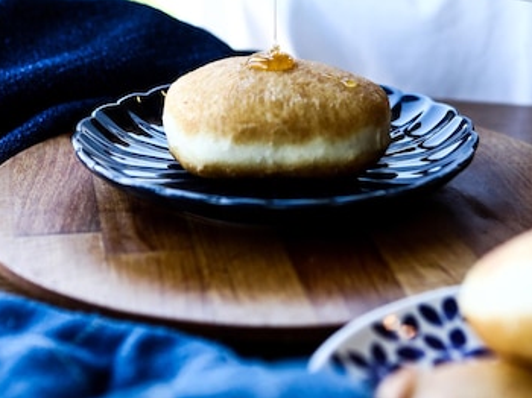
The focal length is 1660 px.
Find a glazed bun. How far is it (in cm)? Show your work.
Position in the image: (275, 119)
Edge pixels: (163, 116), (388, 122)
Span in the image = sqrt((388 - 163)^2 + (122 - 116)^2) = 225 px
True span: about 9.6 cm
Distance from the camera = focal length * true span / span in the image = 1660 * 9.6 / 225 = 70.8 cm
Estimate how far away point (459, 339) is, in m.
0.57
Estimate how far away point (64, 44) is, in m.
0.87
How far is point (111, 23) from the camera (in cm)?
89.8
